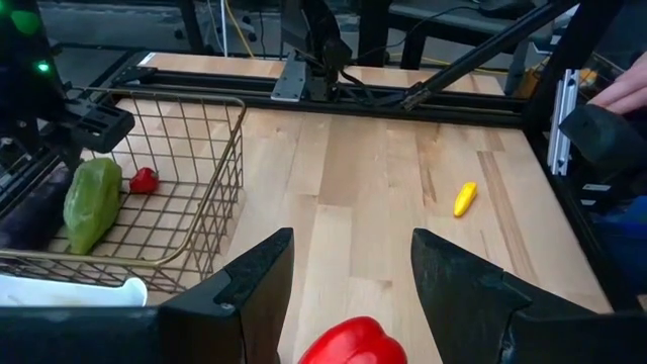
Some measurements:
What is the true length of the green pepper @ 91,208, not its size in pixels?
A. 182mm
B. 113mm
B. 113mm
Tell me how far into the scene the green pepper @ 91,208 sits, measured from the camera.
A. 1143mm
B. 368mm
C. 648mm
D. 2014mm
B. 368mm
